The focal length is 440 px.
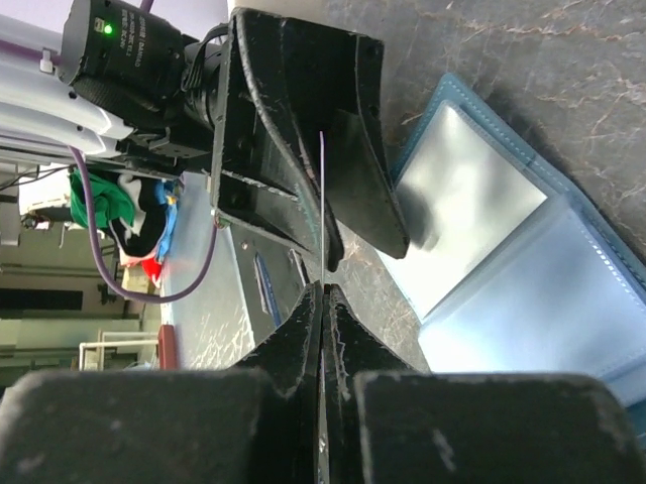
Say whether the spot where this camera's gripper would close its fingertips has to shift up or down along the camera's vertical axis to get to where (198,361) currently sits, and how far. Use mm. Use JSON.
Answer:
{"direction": "down", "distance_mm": 156}

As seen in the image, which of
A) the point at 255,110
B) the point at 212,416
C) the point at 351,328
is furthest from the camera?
the point at 255,110

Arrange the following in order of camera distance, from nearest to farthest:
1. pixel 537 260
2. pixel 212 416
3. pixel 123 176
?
pixel 212 416, pixel 537 260, pixel 123 176

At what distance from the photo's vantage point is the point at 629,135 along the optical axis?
148 mm

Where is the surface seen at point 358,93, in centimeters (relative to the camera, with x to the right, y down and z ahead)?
(1.9, -8.0, 23.3)

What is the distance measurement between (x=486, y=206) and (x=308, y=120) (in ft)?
0.352

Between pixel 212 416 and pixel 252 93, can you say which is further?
pixel 252 93

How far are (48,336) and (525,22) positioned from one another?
601.7 cm

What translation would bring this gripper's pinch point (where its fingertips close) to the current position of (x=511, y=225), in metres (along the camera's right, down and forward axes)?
(0.078, -0.024, 0.031)

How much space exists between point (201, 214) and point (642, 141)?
0.625 metres

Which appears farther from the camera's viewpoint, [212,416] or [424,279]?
[424,279]

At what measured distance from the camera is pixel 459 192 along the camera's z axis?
0.202 meters

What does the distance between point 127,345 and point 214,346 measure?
16.846 feet

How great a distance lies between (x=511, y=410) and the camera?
3.1 cm

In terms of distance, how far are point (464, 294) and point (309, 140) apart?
0.390ft

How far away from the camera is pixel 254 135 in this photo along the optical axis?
22.1 centimetres

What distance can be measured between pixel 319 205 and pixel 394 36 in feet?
0.493

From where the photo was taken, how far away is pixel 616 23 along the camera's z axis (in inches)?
6.10

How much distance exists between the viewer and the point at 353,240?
29.9 centimetres

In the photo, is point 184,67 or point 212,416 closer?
point 212,416

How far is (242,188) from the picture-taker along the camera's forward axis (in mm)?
230

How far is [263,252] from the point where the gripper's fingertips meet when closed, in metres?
0.298

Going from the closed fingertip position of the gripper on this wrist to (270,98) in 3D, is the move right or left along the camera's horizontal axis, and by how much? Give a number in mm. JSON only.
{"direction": "left", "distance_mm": 24}

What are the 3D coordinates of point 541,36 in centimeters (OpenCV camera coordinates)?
(9.2, -8.7, 18.2)

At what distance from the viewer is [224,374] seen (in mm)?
34

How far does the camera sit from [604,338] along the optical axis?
0.455ft

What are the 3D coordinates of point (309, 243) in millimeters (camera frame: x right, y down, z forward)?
(-6, 1, 199)
